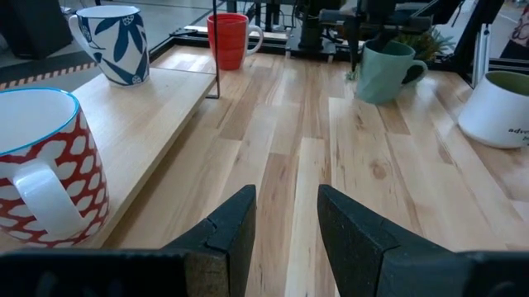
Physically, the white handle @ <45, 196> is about 52 mm in length.
